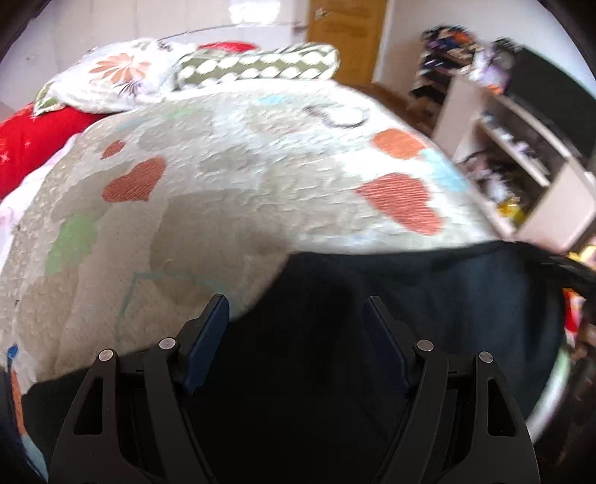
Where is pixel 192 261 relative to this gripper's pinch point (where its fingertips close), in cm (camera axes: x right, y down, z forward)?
(-7.7, -2.1, 3.0)

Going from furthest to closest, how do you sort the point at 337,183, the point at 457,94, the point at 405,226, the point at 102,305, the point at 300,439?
the point at 457,94
the point at 337,183
the point at 405,226
the point at 102,305
the point at 300,439

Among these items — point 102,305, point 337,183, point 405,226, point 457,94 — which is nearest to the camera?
point 102,305

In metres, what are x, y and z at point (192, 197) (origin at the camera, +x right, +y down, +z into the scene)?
(-0.099, -0.044, 0.202)

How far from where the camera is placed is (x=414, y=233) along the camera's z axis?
0.607ft

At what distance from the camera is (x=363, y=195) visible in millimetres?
210

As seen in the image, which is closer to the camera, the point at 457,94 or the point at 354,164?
the point at 354,164

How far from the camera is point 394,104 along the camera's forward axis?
6.756 ft

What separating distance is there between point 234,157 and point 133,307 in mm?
190

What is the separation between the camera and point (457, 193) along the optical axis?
234mm

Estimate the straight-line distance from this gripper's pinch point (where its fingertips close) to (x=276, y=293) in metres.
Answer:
0.02

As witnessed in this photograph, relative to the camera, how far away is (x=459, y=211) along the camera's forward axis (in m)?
0.21

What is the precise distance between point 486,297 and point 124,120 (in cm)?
63.4

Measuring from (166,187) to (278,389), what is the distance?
0.22 m

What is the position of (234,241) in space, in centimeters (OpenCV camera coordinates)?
(-4.7, -0.1, 17.3)

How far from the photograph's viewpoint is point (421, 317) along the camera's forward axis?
0.13m

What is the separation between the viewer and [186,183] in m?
0.21

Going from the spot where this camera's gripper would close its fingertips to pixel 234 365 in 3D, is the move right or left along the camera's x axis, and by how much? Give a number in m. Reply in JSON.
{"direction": "left", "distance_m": 0.034}

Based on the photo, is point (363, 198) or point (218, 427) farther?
point (363, 198)

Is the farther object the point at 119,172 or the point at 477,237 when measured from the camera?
the point at 119,172

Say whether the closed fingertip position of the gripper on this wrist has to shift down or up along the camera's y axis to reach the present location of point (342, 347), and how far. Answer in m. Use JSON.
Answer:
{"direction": "down", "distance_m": 0.026}

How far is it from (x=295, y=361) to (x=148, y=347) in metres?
0.10

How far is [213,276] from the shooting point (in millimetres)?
154

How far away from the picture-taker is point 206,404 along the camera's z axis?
0.10 m

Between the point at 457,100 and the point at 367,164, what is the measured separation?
1.49 metres

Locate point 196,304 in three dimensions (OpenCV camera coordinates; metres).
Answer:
(-0.066, 0.041, 0.140)

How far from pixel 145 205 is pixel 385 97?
2.92 metres
